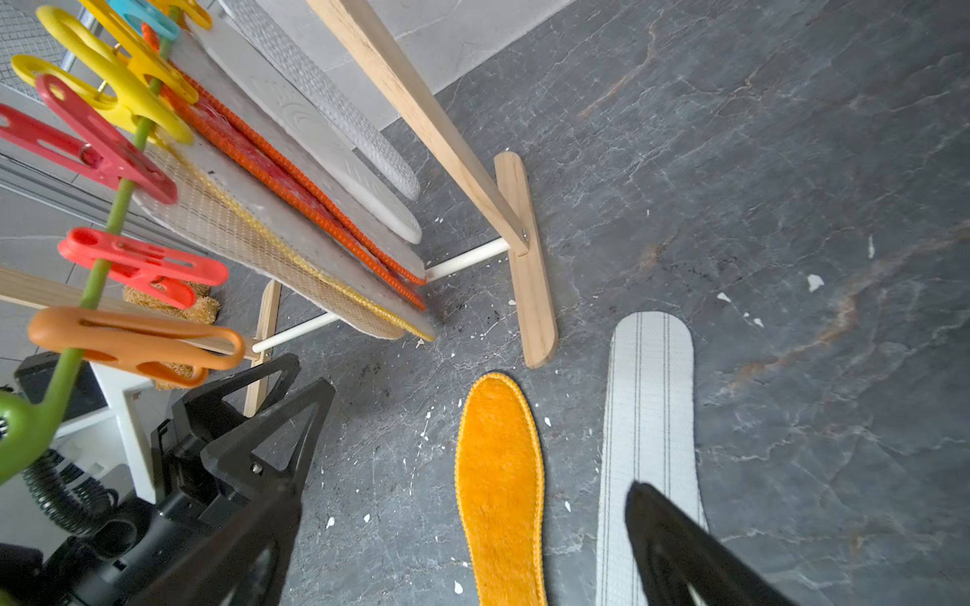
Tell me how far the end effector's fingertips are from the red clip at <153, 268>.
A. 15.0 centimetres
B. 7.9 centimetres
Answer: A. 15.0 centimetres
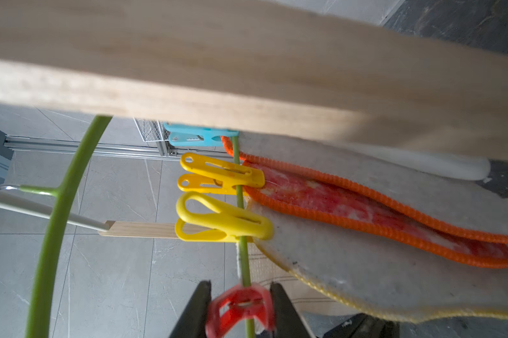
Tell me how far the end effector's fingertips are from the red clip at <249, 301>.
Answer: 1.3 centimetres
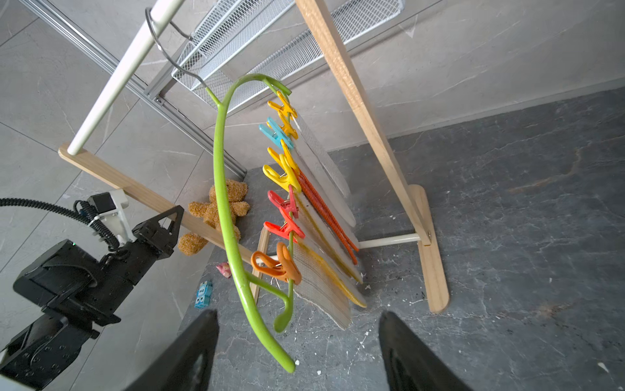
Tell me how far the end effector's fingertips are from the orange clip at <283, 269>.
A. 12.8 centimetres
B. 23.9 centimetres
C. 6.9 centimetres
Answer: A. 12.8 centimetres
